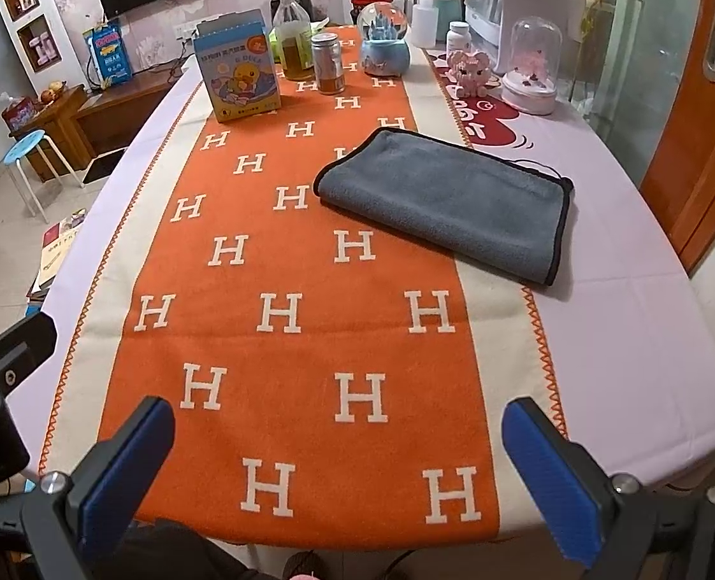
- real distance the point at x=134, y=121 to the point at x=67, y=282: 2046 millimetres
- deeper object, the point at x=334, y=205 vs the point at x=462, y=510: the point at x=334, y=205
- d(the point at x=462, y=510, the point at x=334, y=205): 360 millimetres
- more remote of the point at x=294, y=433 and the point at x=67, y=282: the point at x=67, y=282
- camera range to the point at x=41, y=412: 317 millimetres
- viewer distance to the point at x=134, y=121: 1930 millimetres
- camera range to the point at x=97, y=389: 337 millimetres
